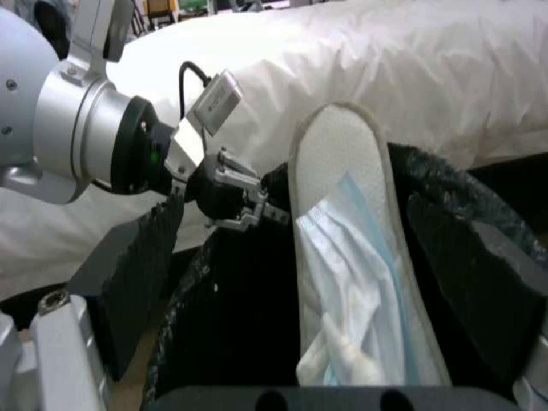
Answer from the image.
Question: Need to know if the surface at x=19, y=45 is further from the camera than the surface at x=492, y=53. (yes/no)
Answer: no

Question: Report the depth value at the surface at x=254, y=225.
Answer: 270 mm.

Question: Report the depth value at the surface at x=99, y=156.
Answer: Roughly 234 mm.

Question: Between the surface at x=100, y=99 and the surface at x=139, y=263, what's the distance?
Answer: Estimated: 194 mm.

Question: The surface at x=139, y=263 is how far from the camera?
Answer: 92 mm or so.

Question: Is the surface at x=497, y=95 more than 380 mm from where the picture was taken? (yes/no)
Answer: yes

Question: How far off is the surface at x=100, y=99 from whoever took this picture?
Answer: Roughly 234 mm.

